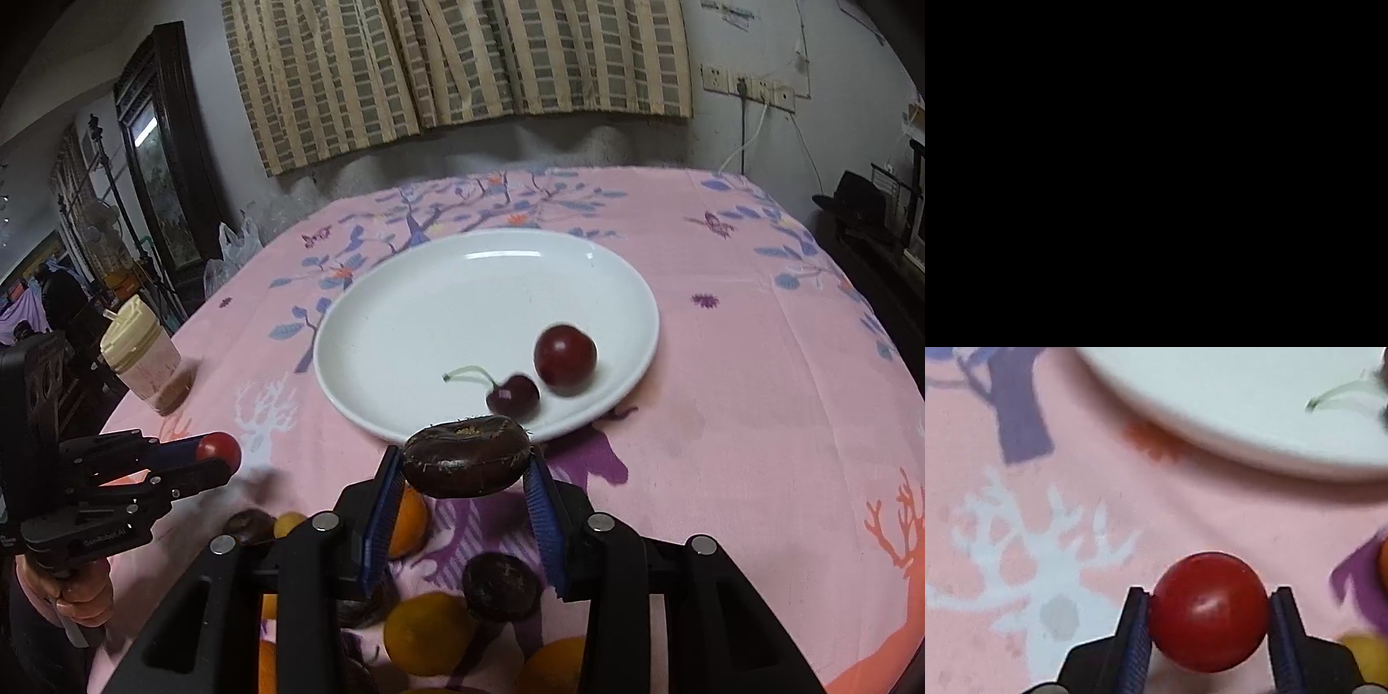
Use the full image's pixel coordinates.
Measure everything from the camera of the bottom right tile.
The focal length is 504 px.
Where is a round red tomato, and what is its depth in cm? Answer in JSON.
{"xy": [1208, 612], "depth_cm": 11.0}
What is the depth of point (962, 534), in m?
0.179
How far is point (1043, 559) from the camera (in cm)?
18.0
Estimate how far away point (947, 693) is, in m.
0.138
